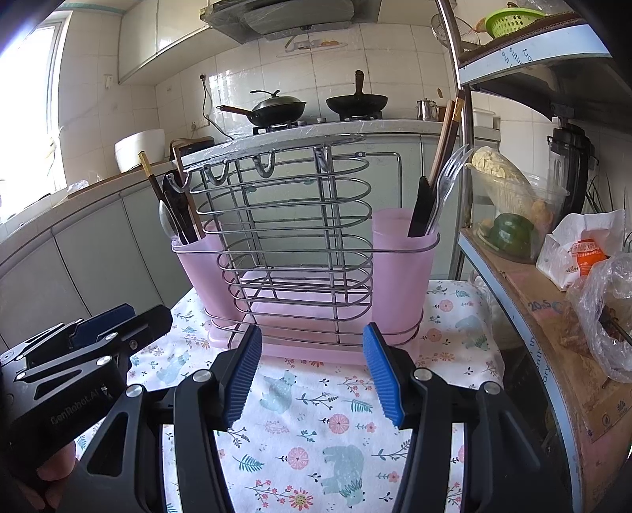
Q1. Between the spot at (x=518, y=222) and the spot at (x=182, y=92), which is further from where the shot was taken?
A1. the spot at (x=182, y=92)

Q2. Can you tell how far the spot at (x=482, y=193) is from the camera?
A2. approximately 0.41 metres

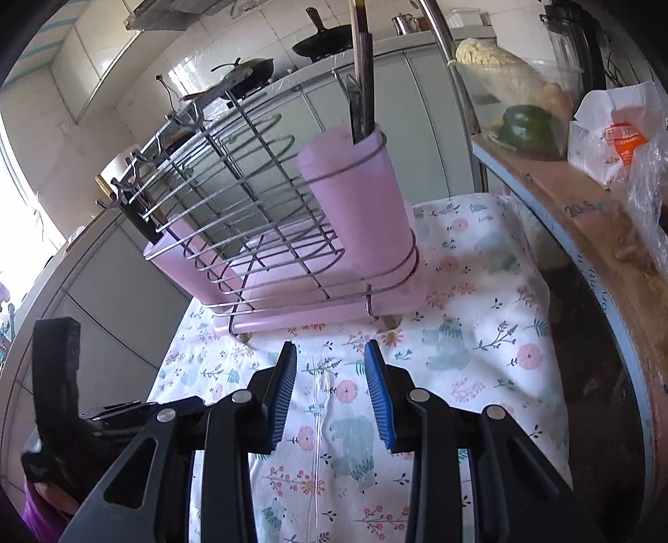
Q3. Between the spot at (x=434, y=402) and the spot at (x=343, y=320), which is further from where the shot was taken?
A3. the spot at (x=343, y=320)

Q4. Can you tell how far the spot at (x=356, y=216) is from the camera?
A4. approximately 0.17 metres

